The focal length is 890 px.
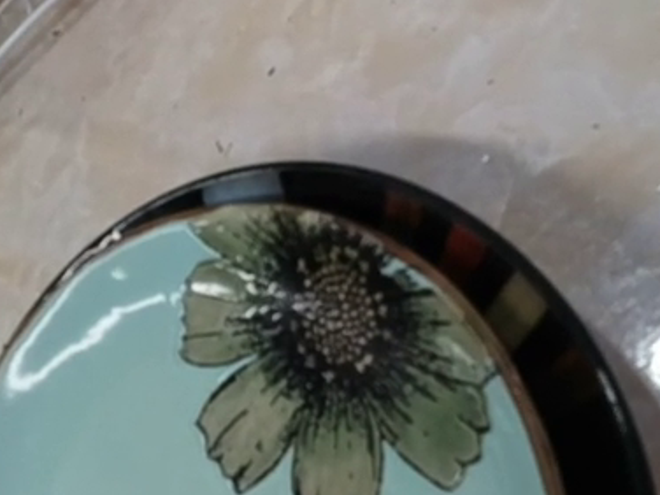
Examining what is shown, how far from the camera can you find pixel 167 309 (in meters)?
0.25

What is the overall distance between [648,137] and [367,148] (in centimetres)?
8.7

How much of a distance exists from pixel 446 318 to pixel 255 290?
6.2 cm

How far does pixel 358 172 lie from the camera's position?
22.1cm

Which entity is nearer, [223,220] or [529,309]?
[529,309]

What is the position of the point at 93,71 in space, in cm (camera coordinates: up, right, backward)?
(7.5, -10.0, -36.9)

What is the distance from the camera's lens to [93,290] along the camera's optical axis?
0.26 meters

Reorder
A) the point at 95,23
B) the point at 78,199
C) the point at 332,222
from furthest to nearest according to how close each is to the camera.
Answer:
the point at 95,23
the point at 78,199
the point at 332,222

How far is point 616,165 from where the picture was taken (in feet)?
0.76

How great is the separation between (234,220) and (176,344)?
0.04 metres

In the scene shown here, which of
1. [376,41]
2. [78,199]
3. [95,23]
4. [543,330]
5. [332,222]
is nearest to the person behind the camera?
[543,330]

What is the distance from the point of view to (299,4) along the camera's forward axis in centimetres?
31.6

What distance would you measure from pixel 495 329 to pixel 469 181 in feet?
0.24

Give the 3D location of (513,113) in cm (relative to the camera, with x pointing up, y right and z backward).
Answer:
(3.9, 5.3, -25.5)

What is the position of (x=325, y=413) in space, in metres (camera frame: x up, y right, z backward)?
(-0.041, -0.001, -0.217)

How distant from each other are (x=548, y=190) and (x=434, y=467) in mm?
87

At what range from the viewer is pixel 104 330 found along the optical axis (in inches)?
10.07

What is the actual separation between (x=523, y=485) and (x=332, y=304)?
68 millimetres

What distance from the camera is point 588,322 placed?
22.3 cm

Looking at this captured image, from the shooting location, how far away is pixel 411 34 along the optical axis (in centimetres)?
28.4

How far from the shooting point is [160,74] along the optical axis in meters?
0.34

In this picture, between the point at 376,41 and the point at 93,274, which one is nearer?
the point at 93,274

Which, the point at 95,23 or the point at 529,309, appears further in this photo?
the point at 95,23
